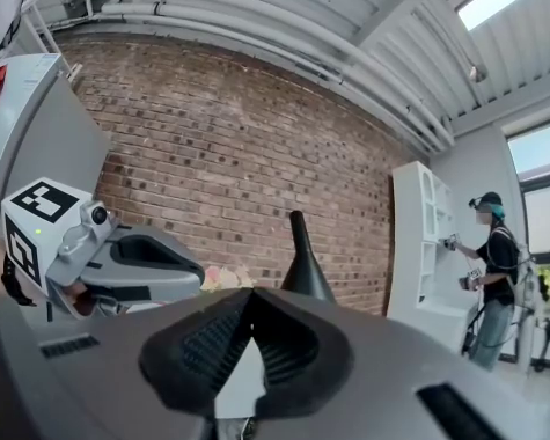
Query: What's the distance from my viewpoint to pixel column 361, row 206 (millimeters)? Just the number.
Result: 1334
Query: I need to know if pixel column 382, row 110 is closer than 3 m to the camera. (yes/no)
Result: yes
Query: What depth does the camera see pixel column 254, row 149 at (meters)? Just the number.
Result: 0.986
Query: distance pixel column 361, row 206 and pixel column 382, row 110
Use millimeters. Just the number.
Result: 1081
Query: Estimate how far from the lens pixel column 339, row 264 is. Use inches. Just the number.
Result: 47.3
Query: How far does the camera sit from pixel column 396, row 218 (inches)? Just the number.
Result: 55.6
